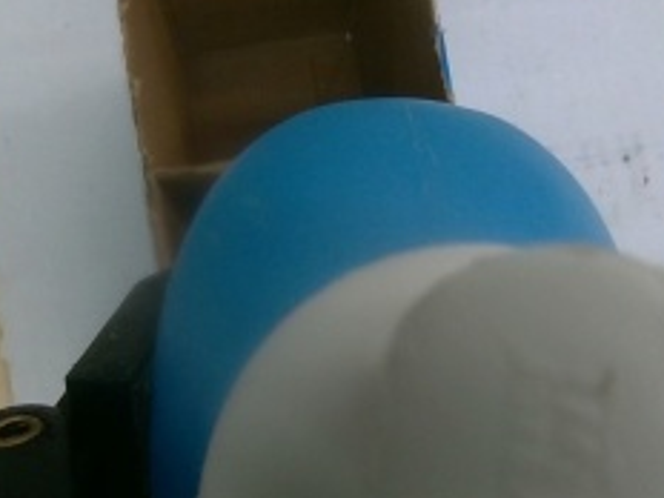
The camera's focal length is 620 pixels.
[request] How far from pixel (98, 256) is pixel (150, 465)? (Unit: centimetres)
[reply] ~28.0 centimetres
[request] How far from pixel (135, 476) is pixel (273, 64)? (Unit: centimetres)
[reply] ~29.5 centimetres
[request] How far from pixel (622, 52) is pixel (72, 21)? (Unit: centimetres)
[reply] ~31.6 centimetres
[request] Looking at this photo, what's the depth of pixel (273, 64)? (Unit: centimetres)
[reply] ~34.6 centimetres
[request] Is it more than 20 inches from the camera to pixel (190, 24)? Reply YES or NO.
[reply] NO
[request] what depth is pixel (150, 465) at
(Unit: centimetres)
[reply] ~8.4 centimetres
